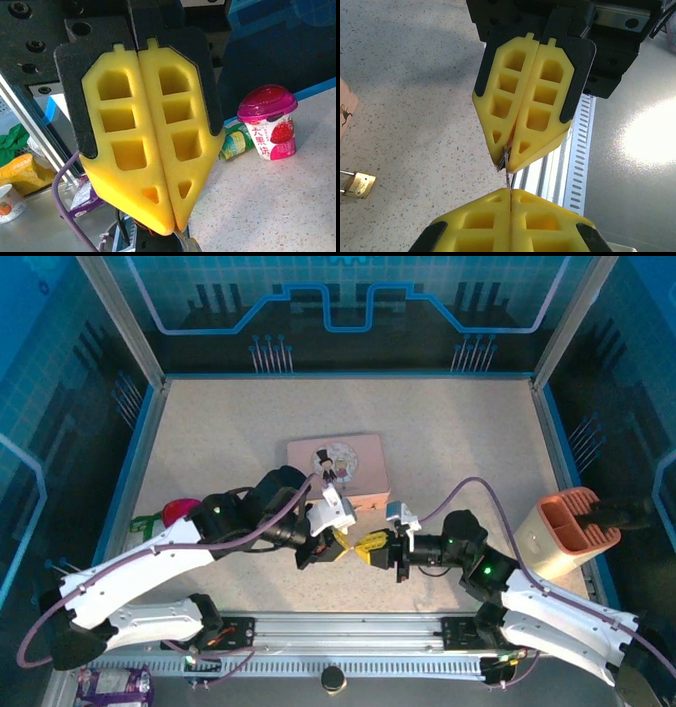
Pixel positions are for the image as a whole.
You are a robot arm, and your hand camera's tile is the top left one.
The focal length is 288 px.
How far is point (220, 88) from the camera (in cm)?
71.3
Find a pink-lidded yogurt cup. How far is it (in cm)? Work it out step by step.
Position in the image: (268, 123)
Edge pixels: (264, 159), (268, 85)
Size in the image = sqrt((268 - 264)**2 + (159 - 85)**2) = 74 px
Physical size ~ 12.7 cm
Depth = focal length * physical size / size in the image = 288 * 12.7 / 74 = 49.4 cm
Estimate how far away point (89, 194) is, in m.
0.576
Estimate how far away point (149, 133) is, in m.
0.095
